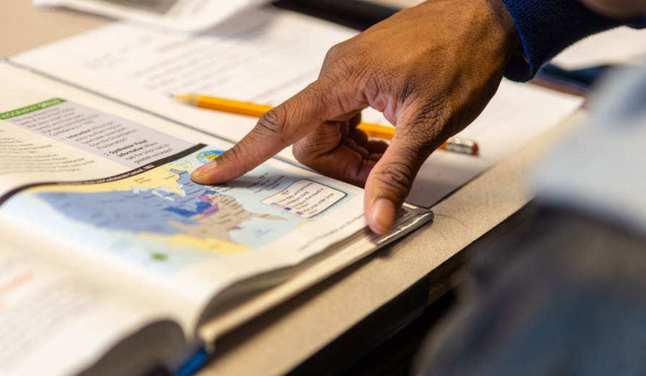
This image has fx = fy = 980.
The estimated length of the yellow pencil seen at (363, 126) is 18 centimeters.
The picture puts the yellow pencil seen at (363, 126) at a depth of 56 centimeters.
